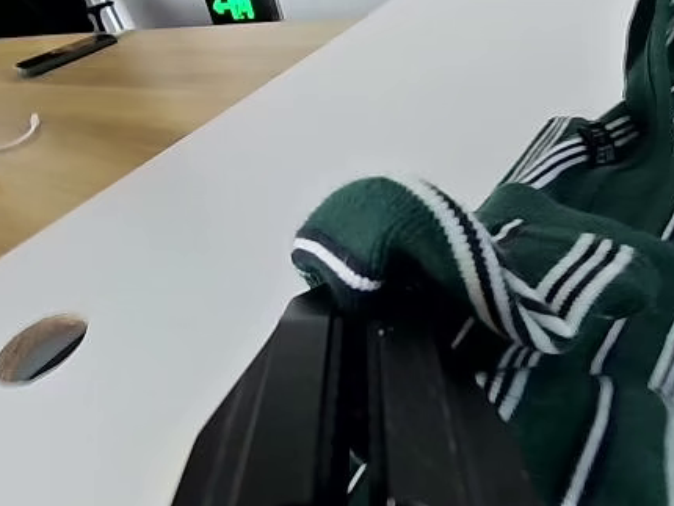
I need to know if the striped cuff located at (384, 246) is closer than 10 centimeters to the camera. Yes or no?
Yes.
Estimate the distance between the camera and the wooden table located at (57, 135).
54 centimeters.
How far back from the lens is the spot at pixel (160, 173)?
40 centimeters.
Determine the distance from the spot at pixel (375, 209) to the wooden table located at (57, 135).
57 centimeters.
